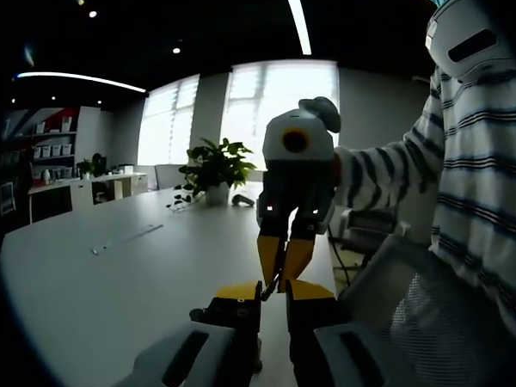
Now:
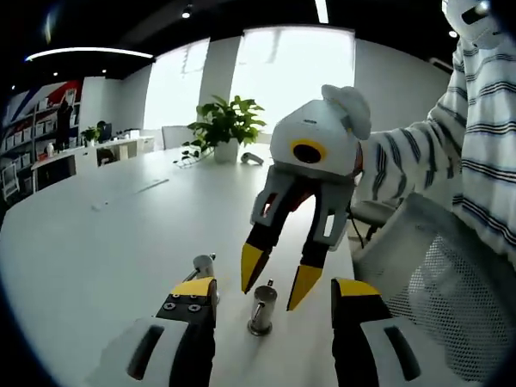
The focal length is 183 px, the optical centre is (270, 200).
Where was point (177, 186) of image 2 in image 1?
[171, 230]
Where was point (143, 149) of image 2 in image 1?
[137, 185]
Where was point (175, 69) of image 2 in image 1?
[167, 105]
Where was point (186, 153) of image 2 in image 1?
[178, 197]
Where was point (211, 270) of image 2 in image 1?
hidden
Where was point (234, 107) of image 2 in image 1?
[223, 150]
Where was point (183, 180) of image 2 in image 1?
[177, 224]
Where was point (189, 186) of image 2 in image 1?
[183, 232]
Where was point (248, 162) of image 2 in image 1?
[239, 203]
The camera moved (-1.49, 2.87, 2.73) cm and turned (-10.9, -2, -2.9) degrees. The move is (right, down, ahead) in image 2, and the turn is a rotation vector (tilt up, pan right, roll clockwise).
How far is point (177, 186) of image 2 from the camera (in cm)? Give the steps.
Match in image 1: (171, 230)
Lens distortion: too large to triangulate
Estimated depth ~ 51.8 cm
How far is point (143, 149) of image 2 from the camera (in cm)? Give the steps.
Match in image 1: (137, 185)
Lens distortion: too large to triangulate
Estimated depth ~ 249.7 cm
